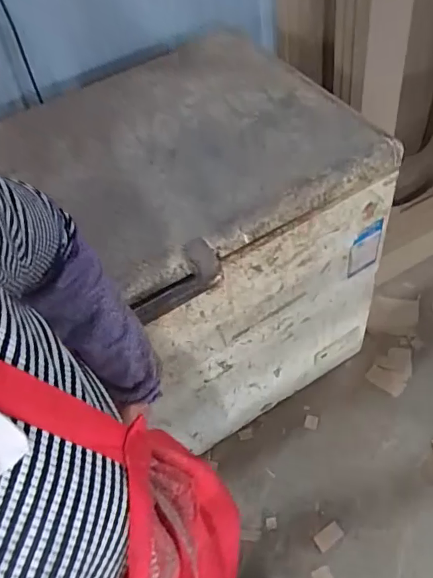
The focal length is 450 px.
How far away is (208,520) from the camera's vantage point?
2.287ft

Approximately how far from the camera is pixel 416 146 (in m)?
2.28

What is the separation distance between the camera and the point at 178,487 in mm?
574

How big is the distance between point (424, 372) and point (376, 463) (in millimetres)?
384

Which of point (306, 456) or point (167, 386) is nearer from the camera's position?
point (167, 386)

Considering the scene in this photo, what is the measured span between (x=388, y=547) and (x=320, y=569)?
8.19 inches

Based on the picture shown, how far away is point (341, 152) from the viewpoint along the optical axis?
922 millimetres

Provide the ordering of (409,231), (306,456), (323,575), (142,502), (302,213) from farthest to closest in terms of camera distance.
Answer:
(409,231), (306,456), (323,575), (302,213), (142,502)

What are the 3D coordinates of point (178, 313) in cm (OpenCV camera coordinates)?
(-7.2, 5.0, 90.5)

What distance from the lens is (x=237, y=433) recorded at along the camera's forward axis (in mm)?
1491

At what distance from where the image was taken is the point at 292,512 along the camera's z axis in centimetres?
130.8

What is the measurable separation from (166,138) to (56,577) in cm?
97.4

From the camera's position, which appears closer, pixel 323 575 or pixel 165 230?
pixel 165 230

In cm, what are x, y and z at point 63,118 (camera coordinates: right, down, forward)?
(-39.9, -44.8, 126.5)

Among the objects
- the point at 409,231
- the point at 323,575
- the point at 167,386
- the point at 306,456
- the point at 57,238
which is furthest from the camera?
the point at 409,231

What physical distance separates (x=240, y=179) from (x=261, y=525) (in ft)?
3.25

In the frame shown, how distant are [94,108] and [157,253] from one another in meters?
0.62

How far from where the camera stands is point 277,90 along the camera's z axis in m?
1.17

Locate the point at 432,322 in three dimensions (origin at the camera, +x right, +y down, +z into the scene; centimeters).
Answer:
(81.6, 12.5, 164.6)

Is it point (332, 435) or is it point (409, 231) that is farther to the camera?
point (409, 231)

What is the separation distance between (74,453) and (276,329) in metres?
0.94

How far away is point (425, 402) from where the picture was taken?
57.37 inches

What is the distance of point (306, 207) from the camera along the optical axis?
0.90 meters
